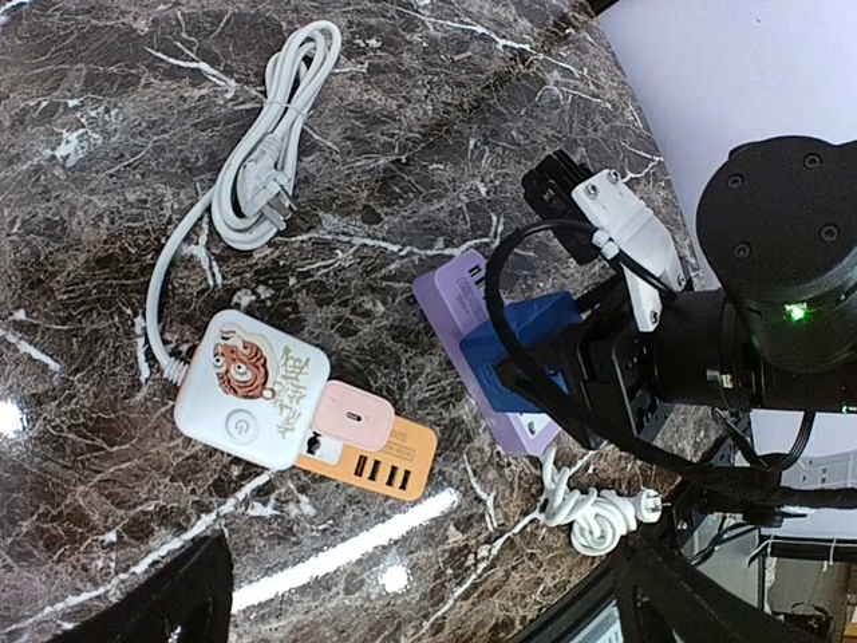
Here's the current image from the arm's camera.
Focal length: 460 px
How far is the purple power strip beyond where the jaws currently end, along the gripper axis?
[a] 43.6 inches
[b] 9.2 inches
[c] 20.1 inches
b
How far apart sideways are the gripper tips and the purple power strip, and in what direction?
Right: 0.8 inches
